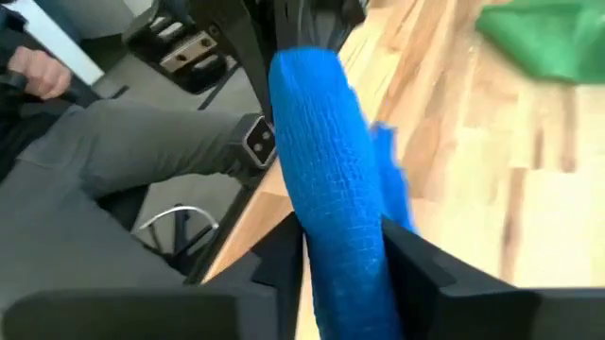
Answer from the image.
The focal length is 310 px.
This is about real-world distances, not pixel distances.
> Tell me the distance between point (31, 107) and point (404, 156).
78.2 centimeters.
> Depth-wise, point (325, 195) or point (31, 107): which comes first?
Point (325, 195).
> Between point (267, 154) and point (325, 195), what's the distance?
25.9 centimeters.
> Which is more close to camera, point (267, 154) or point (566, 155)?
Point (566, 155).
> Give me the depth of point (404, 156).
29.5 centimeters.
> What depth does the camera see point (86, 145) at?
62.1 centimeters.
